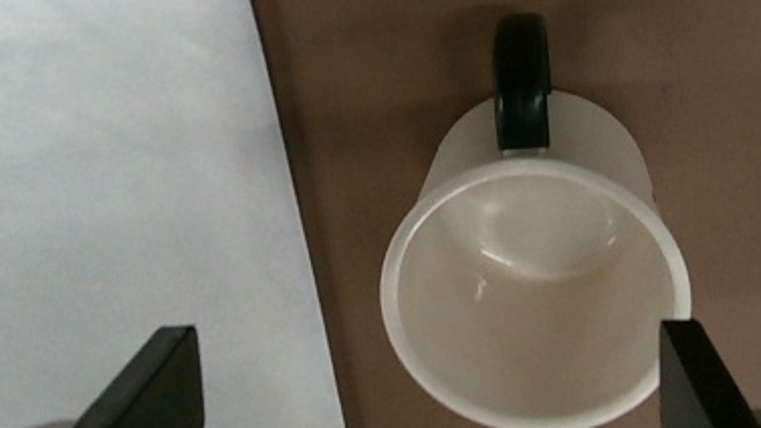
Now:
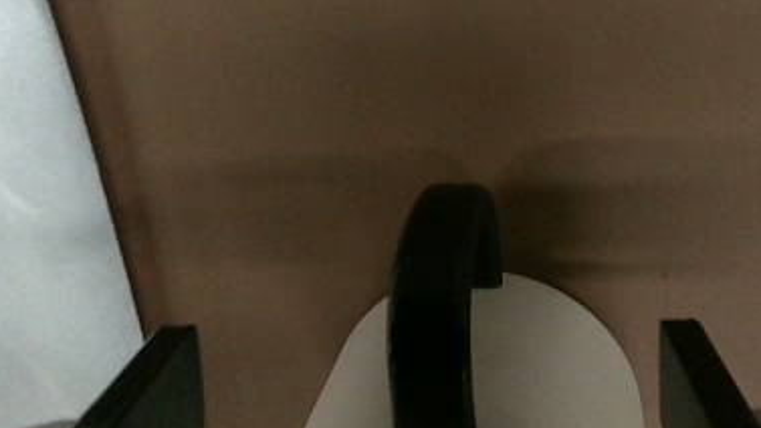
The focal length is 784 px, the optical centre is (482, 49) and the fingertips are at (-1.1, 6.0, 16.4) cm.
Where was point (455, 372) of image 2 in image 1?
[538, 104]
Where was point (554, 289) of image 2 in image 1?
[587, 100]
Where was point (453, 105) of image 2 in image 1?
out of view
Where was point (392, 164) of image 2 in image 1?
[473, 15]
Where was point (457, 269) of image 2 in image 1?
[535, 53]
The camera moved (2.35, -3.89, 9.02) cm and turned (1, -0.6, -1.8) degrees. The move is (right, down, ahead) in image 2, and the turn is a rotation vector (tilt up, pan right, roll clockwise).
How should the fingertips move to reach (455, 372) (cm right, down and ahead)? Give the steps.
Match in image 1: (538, 104)
Lens distortion: small
With the camera's turn undone = (538, 104) rotated by (-1, 0.6, 1.8) degrees = (544, 120)
Shift in y = 120 - 372 = -252 px
Pixels from centre = 120 - 49 = 71 px
Depth = (focal length · move down - pixels from centre · move ahead) / shift = (784 · (-3.89) - 71 · 9.02) / (-252) = (-3049.76 - 640.42) / (-252) = -3690.18 / (-252) = 14.6 cm
Right of the camera = (x - centre x) · depth / focal length = (455 - 482) · 14.6 / 784 = -0.5 cm
Down from the camera = (y - centre y) · depth / focal length = (372 - 49) · 14.6 / 784 = 6.0 cm
From the fingertips = (right, down, depth) - fingertips = (-0.5, 6.0, 14.6) - (-1.1, 6.0, 16.4) = (0.6, 0.0, -1.8) cm
Between the fingers? yes
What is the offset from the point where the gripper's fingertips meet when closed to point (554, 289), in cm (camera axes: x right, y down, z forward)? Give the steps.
Match in image 1: (587, 100)
Lens distortion: small
With the camera's turn undone = (587, 100) rotated by (-1, 0.6, 1.8) degrees = (594, 117)
Shift in y = 117 - 289 = -172 px
Pixels from centre = 117 - 49 = 68 px
Depth = (focal length · move down - pixels from centre · move ahead) / shift = (784 · (-3.89) - 68 · 9.02) / (-172) = (-3049.76 - 613.36) / (-172) = -3663.12 / (-172) = 21.3 cm
Right of the camera = (x - centre x) · depth / focal length = (554 - 482) · 21.3 / 784 = 2.0 cm
Down from the camera = (y - centre y) · depth / focal length = (289 - 49) · 21.3 / 784 = 6.5 cm
From the fingertips = (right, down, depth) - fingertips = (2.0, 6.5, 21.3) - (-1.1, 6.0, 16.4) = (3.1, 0.5, 4.9) cm
Between the fingers? no
